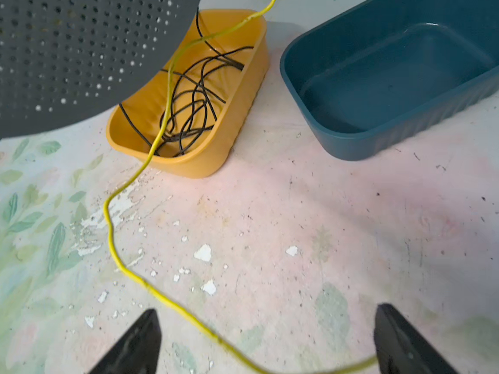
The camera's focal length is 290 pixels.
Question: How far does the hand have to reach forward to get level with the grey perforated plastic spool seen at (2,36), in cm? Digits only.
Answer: 6.5

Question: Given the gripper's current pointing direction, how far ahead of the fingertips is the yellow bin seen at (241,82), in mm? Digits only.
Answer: 290

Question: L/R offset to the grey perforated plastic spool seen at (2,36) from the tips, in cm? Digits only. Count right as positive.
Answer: -10.4

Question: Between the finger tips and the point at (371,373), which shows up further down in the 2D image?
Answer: The point at (371,373)

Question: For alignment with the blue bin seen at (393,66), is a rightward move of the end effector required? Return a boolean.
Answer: True

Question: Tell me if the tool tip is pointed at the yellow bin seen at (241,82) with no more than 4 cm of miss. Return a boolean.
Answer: True

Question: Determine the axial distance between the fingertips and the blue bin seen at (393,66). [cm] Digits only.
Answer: 32.6

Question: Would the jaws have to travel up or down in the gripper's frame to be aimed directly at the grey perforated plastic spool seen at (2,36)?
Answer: up

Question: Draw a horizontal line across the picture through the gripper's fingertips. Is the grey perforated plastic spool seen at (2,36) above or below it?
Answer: Above

